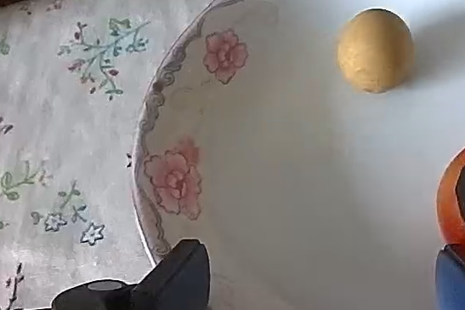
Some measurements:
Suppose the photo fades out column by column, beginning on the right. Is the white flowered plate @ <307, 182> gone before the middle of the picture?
Yes
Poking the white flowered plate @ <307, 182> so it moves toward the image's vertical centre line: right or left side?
Right
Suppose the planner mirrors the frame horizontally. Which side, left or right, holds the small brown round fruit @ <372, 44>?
Left
